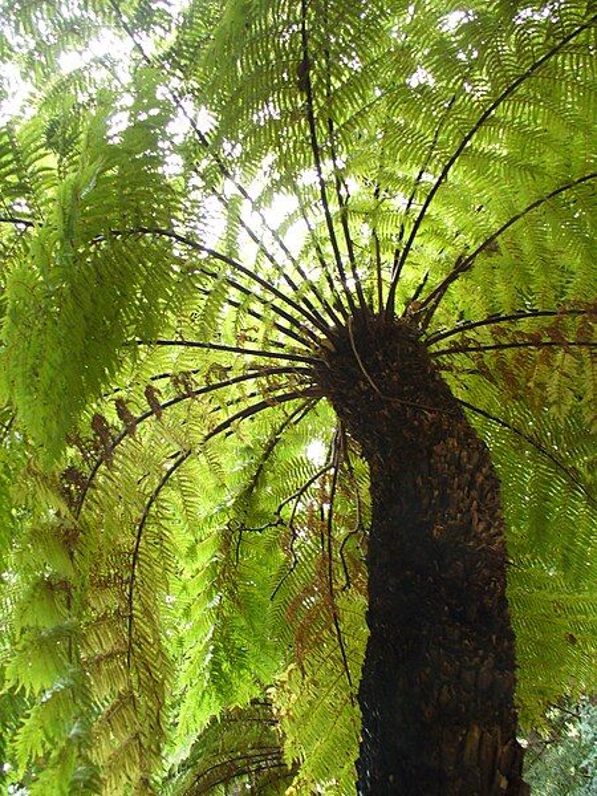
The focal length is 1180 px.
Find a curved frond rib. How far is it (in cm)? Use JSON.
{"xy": [480, 124], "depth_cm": 310.8}
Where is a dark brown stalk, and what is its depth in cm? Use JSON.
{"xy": [166, 480], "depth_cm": 327.4}
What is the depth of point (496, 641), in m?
2.508
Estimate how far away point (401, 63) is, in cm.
317.4
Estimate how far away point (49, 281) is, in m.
2.584
